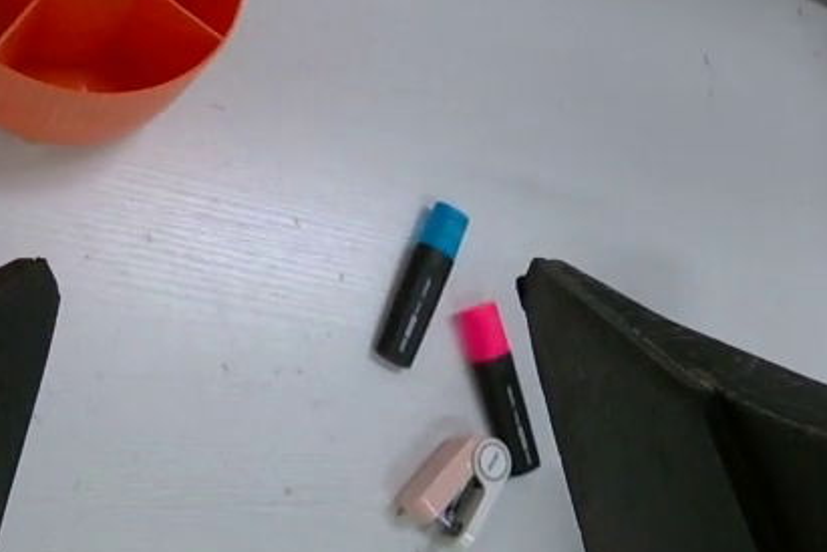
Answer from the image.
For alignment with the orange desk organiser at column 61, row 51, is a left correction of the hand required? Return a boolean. True
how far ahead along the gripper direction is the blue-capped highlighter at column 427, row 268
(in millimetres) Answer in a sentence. Along the tool axis, the blue-capped highlighter at column 427, row 268 sits beyond the tool tip by 180 mm.
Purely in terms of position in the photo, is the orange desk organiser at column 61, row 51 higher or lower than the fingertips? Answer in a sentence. The orange desk organiser at column 61, row 51 is higher in the photo.
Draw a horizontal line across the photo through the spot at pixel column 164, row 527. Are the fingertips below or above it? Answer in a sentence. The fingertips appear above the spot at pixel column 164, row 527 in the photo.
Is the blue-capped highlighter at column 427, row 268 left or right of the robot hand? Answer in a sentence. In the photo, the blue-capped highlighter at column 427, row 268 is found to the right of the gripper.
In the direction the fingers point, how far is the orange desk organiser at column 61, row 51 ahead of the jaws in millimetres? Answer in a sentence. Counting only the direction the gripper points, the orange desk organiser at column 61, row 51 is ahead of the jaw tips by 204 mm.
